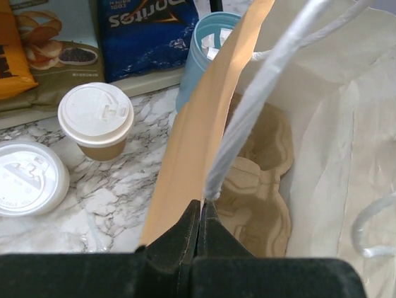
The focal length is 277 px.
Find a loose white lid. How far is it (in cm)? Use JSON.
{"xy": [22, 177], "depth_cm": 33.5}
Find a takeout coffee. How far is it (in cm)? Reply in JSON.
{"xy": [96, 120], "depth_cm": 33.2}
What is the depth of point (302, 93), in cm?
26.2
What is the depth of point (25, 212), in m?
0.324
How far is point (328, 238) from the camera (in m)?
0.215
